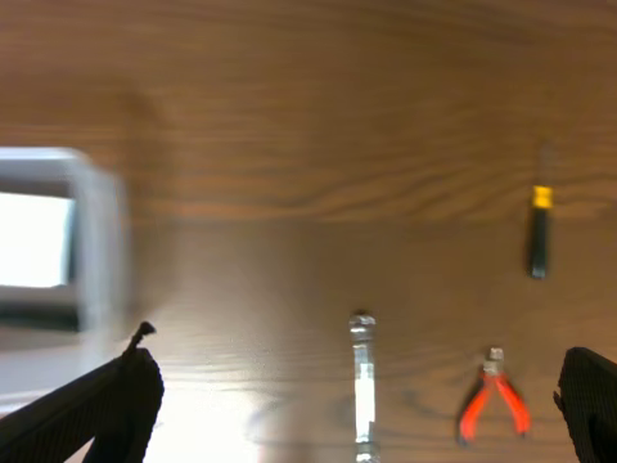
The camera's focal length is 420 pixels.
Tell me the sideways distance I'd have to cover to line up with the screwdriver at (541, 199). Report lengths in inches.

right 7.8 in

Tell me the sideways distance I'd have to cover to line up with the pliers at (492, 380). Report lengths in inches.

right 5.8 in

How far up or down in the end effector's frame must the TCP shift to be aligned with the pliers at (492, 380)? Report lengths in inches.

down 10.4 in

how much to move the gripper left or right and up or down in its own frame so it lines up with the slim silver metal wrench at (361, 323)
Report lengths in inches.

right 0.2 in and down 7.7 in

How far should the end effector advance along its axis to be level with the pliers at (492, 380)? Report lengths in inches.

10.7 in

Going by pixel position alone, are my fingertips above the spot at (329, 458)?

yes

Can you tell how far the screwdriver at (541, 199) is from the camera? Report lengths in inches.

17.7 in

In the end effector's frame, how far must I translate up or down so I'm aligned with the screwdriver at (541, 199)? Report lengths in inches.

down 3.4 in

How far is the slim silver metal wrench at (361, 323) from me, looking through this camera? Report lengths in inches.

16.9 in

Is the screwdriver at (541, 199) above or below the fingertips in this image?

above

